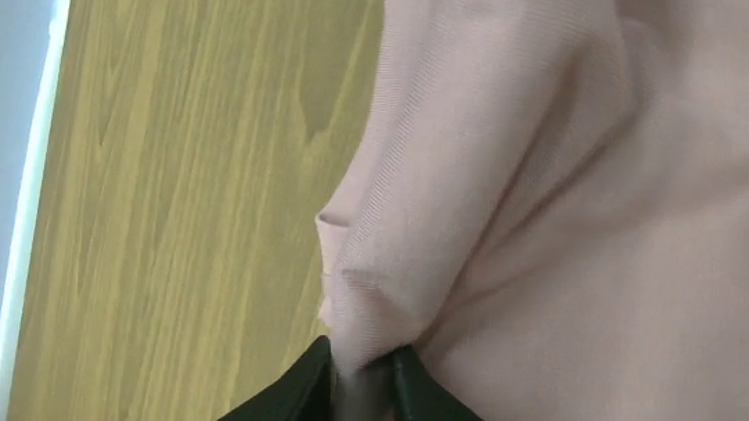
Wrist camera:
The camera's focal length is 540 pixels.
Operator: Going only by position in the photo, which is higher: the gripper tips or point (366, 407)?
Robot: The gripper tips are higher in the photo.
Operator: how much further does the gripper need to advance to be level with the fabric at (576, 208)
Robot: Around 37 mm forward.
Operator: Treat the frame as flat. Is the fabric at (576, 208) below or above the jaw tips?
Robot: In the frame, the fabric at (576, 208) is above the jaw tips.
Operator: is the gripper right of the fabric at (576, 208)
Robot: No.
